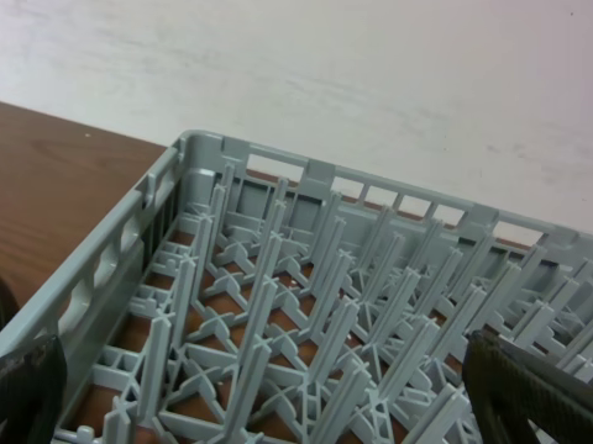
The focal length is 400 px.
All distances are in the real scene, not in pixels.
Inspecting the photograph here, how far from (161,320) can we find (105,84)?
48.7cm

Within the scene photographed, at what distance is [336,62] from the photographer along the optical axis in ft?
1.769

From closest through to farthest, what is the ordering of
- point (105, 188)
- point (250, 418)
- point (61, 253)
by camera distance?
point (250, 418) → point (61, 253) → point (105, 188)

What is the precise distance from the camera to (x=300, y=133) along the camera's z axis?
584mm

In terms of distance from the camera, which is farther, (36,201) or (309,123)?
(309,123)

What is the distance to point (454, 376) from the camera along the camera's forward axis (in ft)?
1.114

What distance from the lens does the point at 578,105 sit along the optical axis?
552mm

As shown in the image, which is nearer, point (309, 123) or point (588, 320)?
point (588, 320)

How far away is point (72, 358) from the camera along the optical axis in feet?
0.686

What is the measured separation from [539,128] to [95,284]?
0.581 metres

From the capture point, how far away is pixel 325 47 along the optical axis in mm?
531

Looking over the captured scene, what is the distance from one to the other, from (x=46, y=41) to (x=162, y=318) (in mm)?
536

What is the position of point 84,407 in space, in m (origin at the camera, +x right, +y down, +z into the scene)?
(-0.130, 0.114, 0.234)

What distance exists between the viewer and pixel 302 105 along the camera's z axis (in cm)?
56.6

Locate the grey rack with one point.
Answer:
(363, 308)

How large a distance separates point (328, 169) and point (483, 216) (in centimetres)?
18.1

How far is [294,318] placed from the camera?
0.352 m

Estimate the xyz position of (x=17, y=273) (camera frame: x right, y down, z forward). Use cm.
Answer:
(-22.9, 4.2, 30.9)
